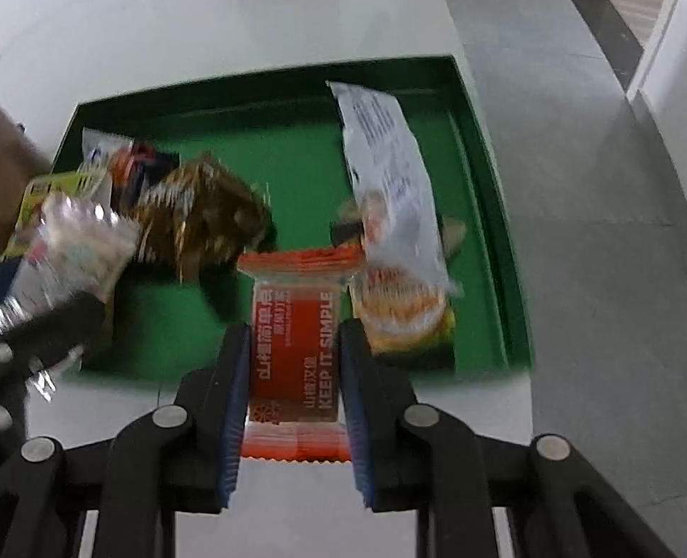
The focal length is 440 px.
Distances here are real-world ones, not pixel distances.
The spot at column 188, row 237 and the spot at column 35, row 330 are 4.4 inches apart.
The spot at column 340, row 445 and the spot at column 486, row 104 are 54.5 inches apart.
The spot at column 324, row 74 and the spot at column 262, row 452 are 10.0 inches apart.
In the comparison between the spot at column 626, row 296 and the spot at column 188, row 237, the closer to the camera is the spot at column 188, row 237.
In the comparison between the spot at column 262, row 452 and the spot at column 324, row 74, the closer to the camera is the spot at column 262, row 452.
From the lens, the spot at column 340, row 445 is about 4.5 inches away.
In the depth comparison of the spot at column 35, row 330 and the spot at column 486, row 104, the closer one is the spot at column 35, row 330.
